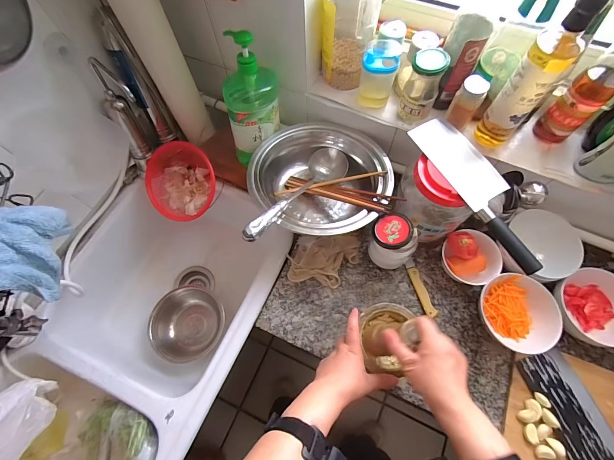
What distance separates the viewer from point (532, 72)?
44.8 centimetres

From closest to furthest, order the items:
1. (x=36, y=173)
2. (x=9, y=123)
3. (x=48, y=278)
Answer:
(x=48, y=278)
(x=9, y=123)
(x=36, y=173)

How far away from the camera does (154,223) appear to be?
84.7 centimetres

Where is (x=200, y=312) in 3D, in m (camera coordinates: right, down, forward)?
(-0.278, 0.216, 0.822)

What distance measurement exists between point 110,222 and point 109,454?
1.536 feet

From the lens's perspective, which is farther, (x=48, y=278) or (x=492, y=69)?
(x=492, y=69)

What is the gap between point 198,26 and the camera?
1.922ft

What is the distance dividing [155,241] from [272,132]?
1.529ft

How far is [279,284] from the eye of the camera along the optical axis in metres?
0.646

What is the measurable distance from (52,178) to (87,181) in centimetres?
7.7

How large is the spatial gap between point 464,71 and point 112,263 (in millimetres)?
862

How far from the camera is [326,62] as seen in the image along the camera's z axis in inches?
23.93

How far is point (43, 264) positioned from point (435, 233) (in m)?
0.628

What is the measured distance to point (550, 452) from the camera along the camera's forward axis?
0.502 metres

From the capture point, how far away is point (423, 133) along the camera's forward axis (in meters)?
0.549

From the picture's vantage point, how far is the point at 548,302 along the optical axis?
21.93 inches

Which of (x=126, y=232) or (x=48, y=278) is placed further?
(x=126, y=232)

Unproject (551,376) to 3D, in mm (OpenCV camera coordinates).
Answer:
(430, 258, 552)

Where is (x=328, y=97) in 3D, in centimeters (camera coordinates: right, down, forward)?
(4.5, -27.1, 64.2)

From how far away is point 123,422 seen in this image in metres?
0.559

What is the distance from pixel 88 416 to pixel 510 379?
31.01 inches

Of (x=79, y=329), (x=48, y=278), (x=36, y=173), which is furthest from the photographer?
(x=79, y=329)

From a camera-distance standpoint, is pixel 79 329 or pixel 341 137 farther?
pixel 79 329
